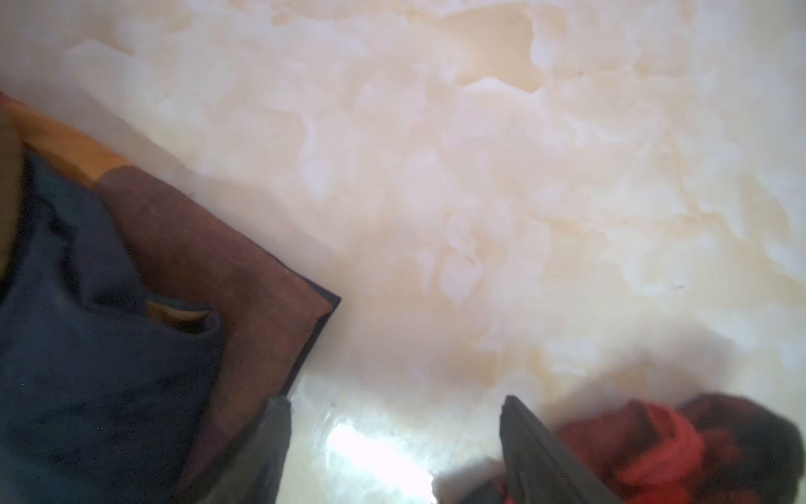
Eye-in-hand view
Is the folded dark plaid shirt at [110, 349] further left than the gripper is? Answer yes or no. yes
How much higher or lower than the tool line is the folded dark plaid shirt at [110, 349], as seen by the wrist camera? 0.040 m up
